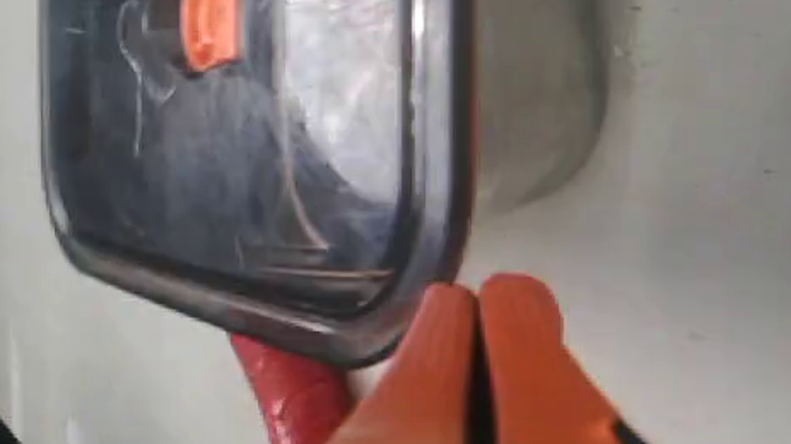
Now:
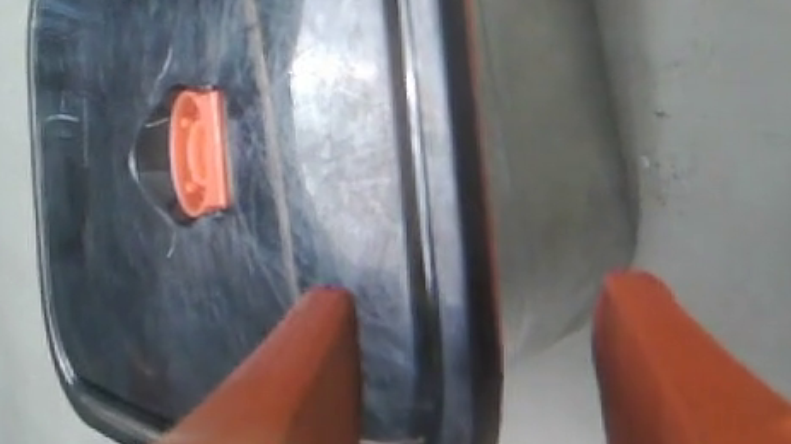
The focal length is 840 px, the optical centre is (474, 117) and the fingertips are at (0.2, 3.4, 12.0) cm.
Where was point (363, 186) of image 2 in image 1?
[367, 33]
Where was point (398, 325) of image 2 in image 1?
[391, 154]
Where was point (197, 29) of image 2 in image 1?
out of view
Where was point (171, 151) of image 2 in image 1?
[182, 12]
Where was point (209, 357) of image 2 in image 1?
[207, 197]
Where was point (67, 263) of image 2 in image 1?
[71, 122]
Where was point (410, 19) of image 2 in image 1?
out of view
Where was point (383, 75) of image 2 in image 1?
out of view
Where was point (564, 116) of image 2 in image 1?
[548, 0]
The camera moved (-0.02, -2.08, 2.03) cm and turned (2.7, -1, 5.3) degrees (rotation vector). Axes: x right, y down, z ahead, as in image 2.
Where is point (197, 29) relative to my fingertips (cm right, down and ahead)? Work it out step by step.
Same point in image 1: out of view, so can't triangulate
Depth by eye ≈ 18.2 cm
Right of the camera = (x - centre x) × depth / focal length = (197 - 474) × 18.2 / 840 = -6.0 cm
Down from the camera = (y - centre y) × depth / focal length = (29 - 117) × 18.2 / 840 = -1.9 cm
From the fingertips = (right, down, depth) - fingertips = (-6.0, -1.9, 18.2) - (0.2, 3.4, 12.0) = (-6.2, -5.3, 6.2) cm
Between the fingers? no
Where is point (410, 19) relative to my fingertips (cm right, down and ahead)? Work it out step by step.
Same point in image 1: out of view, so can't triangulate
Depth by eye ≈ 13.3 cm
Right of the camera = (x - centre x) × depth / focal length = (410 - 474) × 13.3 / 840 = -1.0 cm
Down from the camera = (y - centre y) × depth / focal length = (19 - 117) × 13.3 / 840 = -1.6 cm
From the fingertips = (right, down, depth) - fingertips = (-1.0, -1.6, 13.3) - (0.2, 3.4, 12.0) = (-1.2, -5.0, 1.3) cm
Between the fingers? no
